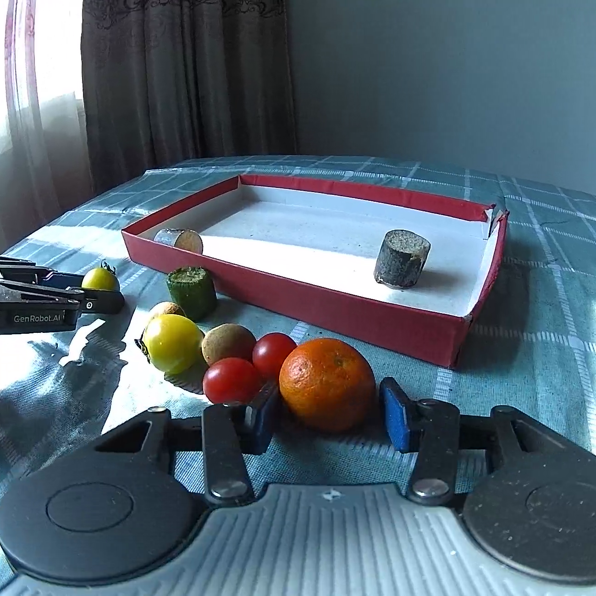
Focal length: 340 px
[request] Which way, left or right in the image, would the green cylinder seen at x=192, y=292 be shoved if the dark cylinder seen at x=401, y=265 were pushed straight into it?
[A] left [B] right
[reply] [A]
[request] With the least rotation, the arm should get the red box seen at x=426, y=330 off the edge of the image. Should the camera yaw right or left?
[A] left [B] right
[reply] [A]
[request] To keep a napkin apart from the dark cylinder seen at x=401, y=265, which side of the photo, right or left, should it be placed on?
[A] left [B] right
[reply] [A]
[request] If this image were projected onto a see-through screen, is the green cylinder seen at x=192, y=292 on the right or left for viewers behind the screen?
[A] right [B] left
[reply] [A]
[request] Relative to the red box seen at x=426, y=330, is steering to the left a move away from or toward it?
[A] away from [B] toward
[reply] [A]
